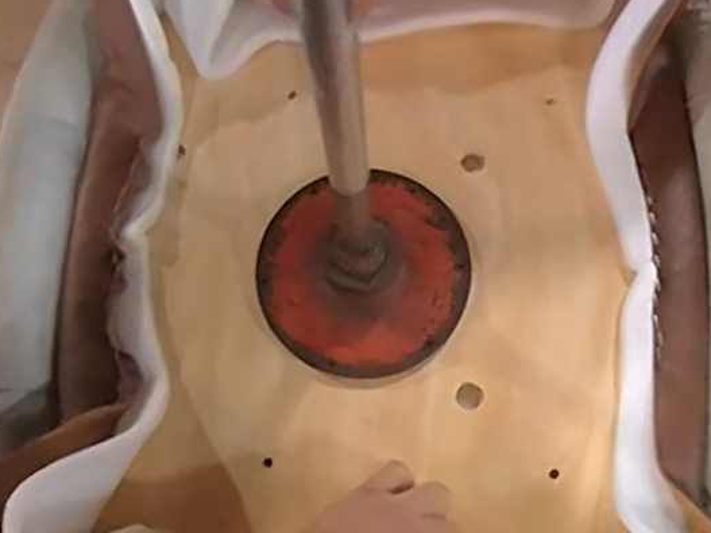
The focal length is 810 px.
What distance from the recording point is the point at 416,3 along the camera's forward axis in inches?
24.35

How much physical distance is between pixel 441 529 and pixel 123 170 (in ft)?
1.125

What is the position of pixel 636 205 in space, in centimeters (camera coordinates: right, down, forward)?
(19.6, -4.2, 56.3)

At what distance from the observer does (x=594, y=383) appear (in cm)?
53.8

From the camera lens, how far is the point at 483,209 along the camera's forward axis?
582mm

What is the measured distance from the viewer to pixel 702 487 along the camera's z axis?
0.518 meters

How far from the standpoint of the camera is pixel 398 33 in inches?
24.39

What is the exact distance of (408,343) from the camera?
0.548m

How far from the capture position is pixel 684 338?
1.796 feet

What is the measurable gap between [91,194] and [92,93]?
0.079 metres

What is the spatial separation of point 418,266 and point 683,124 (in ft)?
0.733

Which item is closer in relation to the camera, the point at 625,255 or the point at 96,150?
the point at 625,255

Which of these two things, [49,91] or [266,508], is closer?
[266,508]

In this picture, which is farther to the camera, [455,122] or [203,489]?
[455,122]

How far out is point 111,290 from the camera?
0.571 metres

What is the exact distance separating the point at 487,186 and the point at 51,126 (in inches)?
12.42

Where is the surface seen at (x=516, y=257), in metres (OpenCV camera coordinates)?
(0.113, -0.006, 0.568)

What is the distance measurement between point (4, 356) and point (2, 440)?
5.5cm

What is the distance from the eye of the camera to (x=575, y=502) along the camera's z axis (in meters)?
0.524

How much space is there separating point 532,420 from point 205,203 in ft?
0.906

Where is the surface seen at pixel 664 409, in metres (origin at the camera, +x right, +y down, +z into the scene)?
(0.210, 0.097, 0.539)
